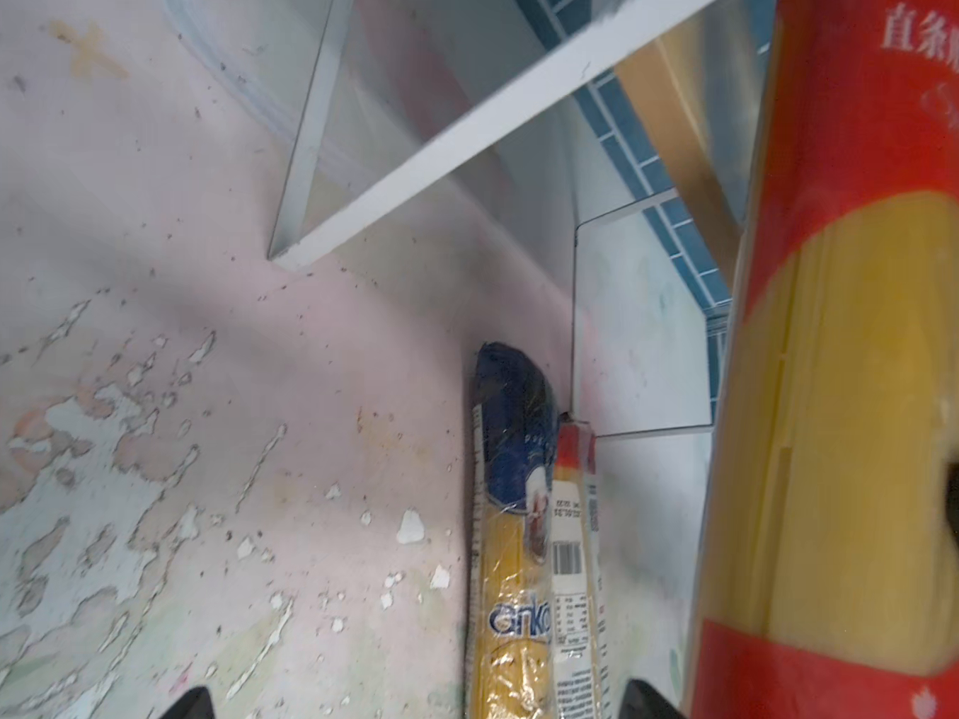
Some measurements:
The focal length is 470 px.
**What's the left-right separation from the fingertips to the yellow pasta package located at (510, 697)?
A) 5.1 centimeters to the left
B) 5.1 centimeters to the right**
B) 5.1 centimeters to the right

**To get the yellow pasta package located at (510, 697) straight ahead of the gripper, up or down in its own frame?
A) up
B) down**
B) down

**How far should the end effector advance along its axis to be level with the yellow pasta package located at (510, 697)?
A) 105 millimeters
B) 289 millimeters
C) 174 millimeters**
A) 105 millimeters

